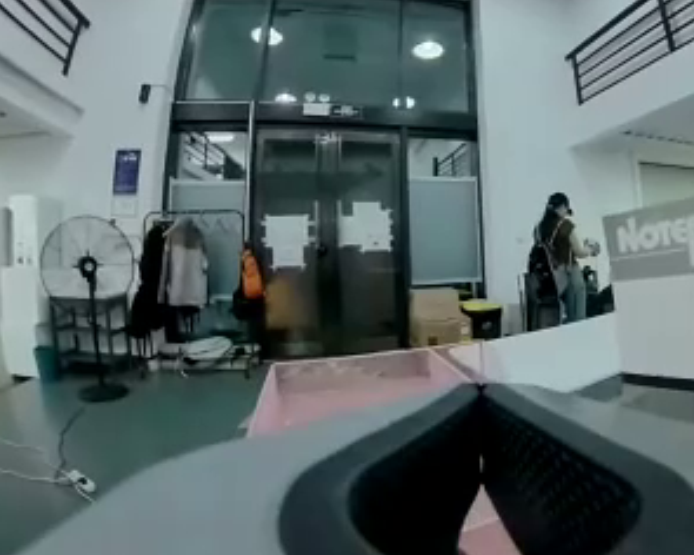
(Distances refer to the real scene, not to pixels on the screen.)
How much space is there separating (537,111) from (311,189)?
2816 millimetres

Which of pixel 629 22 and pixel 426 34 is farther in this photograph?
pixel 426 34

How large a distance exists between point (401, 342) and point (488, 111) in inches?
110.70

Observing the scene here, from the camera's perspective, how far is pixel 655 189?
351.7 centimetres

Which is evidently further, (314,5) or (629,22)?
(314,5)

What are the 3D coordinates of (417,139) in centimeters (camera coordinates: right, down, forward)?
(74.5, -156.7, 381.1)

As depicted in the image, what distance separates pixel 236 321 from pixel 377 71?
10.329ft

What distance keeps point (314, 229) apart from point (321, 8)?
2664mm

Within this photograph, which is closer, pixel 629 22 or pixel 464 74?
pixel 629 22

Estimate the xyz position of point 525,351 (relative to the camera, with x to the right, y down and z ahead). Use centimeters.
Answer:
(59.3, 27.7, 111.8)

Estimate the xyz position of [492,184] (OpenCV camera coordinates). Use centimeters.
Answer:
(157.4, -102.1, 358.8)

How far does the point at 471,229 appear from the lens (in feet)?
12.769

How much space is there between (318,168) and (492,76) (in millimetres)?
2292

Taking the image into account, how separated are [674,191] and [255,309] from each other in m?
5.637

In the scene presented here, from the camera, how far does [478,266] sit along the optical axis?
392.9cm

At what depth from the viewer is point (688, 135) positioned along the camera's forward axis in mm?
2896

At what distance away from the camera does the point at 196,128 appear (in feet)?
12.391

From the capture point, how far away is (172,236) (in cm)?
333.0

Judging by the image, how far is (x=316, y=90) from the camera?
3.747 meters

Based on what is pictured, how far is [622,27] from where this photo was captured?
2.422 metres

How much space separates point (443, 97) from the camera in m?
3.760
